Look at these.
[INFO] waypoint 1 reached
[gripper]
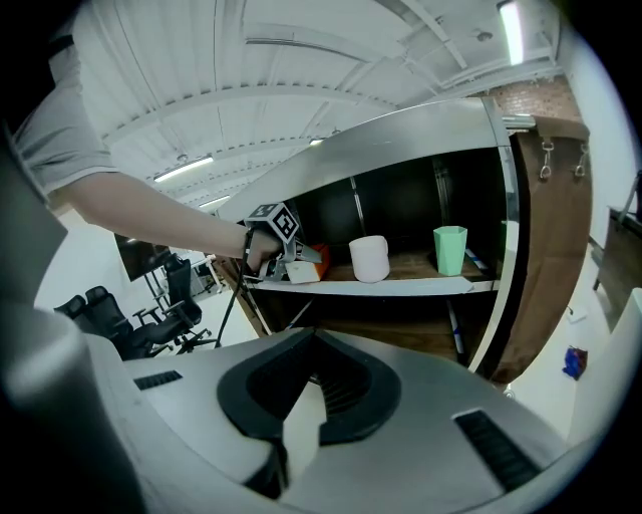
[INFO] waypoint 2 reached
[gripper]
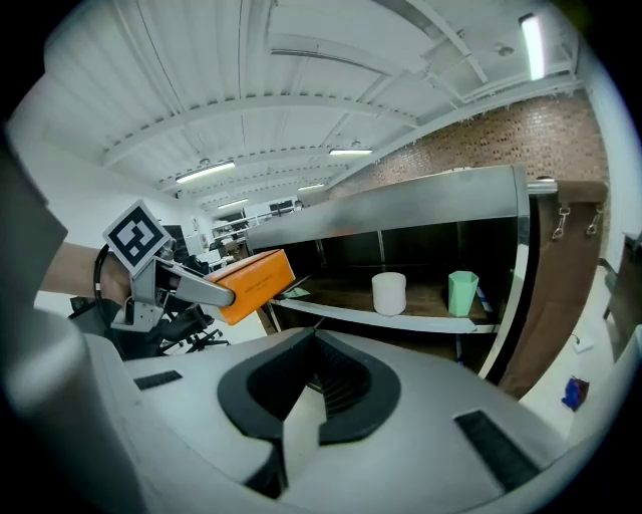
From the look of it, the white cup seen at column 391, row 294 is 33.9cm from the camera.
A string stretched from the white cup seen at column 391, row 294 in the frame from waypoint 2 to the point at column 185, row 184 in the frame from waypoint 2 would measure 484.0cm.
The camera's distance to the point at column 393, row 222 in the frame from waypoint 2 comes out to 25.1cm.
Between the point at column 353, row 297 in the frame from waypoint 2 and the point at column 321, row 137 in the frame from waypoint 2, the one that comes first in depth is the point at column 353, row 297 in the frame from waypoint 2.
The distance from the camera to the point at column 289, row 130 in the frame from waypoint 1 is 266.2cm.
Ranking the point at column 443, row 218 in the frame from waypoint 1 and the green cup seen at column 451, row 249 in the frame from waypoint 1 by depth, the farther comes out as the point at column 443, row 218 in the frame from waypoint 1.
